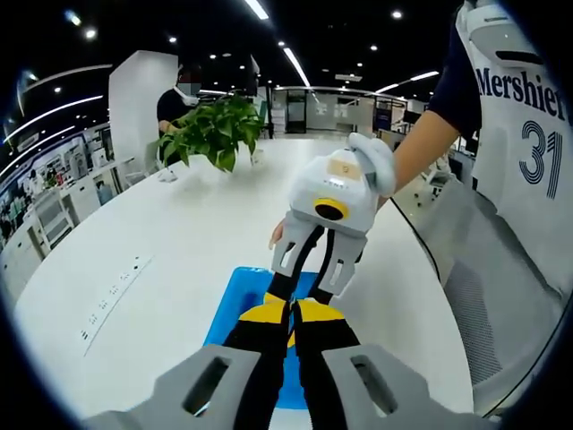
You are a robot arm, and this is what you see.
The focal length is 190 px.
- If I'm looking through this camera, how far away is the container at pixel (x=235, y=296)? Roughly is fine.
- Close to 0.22 m.
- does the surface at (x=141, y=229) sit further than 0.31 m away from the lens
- yes
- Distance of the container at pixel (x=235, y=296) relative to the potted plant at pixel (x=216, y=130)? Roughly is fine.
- Somewhere around 0.48 m.
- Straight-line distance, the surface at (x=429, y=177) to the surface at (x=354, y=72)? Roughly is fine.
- Just about 3.86 m.
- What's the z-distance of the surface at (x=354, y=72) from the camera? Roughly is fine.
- Estimated at 3.70 m.
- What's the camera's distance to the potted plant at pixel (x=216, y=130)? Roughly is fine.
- Close to 0.50 m.
